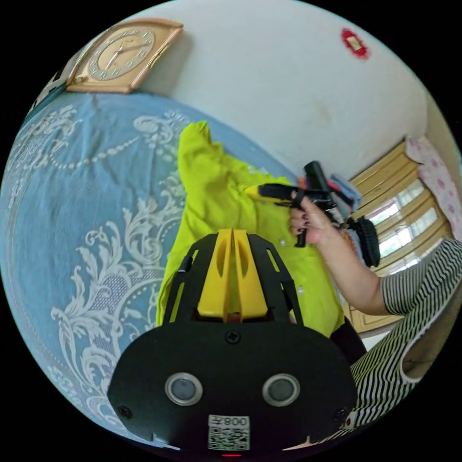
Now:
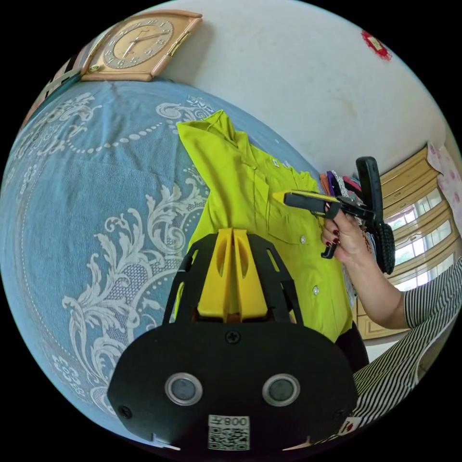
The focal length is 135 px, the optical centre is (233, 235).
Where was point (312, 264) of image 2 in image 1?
[295, 265]
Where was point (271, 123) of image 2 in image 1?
[246, 132]
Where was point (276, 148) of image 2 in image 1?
[252, 156]
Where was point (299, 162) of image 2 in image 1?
[275, 168]
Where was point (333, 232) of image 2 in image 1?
moved
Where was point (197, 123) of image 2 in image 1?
moved
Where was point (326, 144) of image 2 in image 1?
[301, 148]
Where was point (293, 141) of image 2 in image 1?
[269, 148]
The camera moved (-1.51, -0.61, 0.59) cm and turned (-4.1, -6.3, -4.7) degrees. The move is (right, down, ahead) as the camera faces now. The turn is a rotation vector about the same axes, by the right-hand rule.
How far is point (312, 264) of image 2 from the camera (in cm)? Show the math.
Same point in image 1: (295, 265)
Lens distortion: too large to triangulate
Depth by eye ≈ 34.6 cm
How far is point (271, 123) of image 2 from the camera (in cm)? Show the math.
Same point in image 1: (246, 132)
Lens distortion: too large to triangulate
Depth by eye ≈ 63.2 cm
